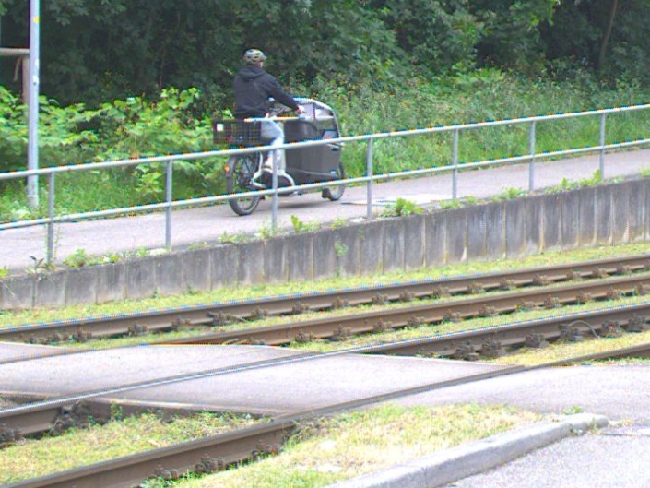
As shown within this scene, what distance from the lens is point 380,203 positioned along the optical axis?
35295 millimetres

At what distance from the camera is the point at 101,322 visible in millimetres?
24960

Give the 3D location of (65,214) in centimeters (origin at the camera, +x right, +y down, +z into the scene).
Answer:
(-273, -31, 3345)

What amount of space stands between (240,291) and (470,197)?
5884mm

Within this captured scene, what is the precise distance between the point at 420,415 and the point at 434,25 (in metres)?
30.4

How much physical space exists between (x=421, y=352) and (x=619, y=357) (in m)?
1.56

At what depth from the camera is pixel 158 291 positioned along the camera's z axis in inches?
1149

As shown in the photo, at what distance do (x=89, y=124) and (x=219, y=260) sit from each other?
6.09 m

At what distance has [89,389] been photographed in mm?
18349

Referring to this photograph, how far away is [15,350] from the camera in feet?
71.0

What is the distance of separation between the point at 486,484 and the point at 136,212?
14.9 m

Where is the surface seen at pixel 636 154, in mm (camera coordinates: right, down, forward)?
(4342, -1232, 43848)

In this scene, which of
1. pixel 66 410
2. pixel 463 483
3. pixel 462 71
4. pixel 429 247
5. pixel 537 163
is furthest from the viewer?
pixel 462 71

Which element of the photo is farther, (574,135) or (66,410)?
(574,135)

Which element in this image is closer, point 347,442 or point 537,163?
point 347,442

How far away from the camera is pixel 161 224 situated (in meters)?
32.9

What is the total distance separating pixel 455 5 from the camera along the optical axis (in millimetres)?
46267

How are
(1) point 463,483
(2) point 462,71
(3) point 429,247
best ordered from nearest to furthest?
(1) point 463,483 < (3) point 429,247 < (2) point 462,71

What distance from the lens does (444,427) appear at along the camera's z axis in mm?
15845

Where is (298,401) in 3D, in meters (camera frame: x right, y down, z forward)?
(-0.15, 0.89, 17.94)

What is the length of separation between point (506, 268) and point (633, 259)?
4.93 feet

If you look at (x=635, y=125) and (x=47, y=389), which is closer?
(x=47, y=389)

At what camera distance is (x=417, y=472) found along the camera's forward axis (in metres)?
13.9
